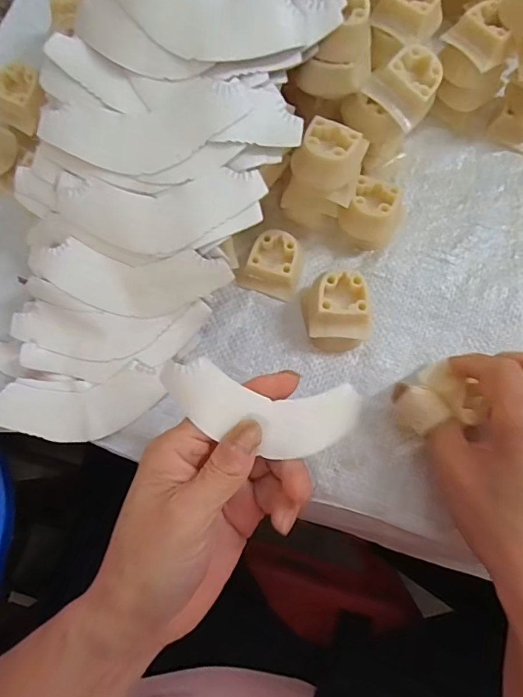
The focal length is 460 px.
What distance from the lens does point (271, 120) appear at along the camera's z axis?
0.798 feet

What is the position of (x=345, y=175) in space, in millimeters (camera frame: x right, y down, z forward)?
(50, -103, 272)

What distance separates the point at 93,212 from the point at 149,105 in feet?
0.216

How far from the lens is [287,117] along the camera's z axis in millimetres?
245

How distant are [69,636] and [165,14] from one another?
0.298 m

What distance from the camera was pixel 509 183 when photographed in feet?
1.075

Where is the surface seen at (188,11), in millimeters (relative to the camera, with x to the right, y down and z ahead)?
(-37, -169, 228)

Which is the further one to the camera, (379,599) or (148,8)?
(379,599)

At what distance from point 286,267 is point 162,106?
116 millimetres

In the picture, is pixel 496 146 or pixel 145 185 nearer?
pixel 145 185

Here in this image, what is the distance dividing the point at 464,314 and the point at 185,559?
0.229 meters

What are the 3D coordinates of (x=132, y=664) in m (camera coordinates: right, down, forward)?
(-0.060, 0.147, 0.212)

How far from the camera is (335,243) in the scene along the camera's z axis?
31.4cm

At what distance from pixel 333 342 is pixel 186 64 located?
17.8 cm

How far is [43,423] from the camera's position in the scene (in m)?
0.274

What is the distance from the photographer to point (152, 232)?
0.252 m

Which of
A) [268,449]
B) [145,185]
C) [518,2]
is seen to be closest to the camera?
[268,449]

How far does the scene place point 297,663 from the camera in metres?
0.385

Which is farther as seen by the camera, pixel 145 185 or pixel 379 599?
pixel 379 599

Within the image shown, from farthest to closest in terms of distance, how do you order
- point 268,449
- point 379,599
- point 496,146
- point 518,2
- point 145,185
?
point 379,599, point 496,146, point 518,2, point 145,185, point 268,449

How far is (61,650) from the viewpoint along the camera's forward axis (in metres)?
0.202

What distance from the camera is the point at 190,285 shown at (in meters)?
0.258

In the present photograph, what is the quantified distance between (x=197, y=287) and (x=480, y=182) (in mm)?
224
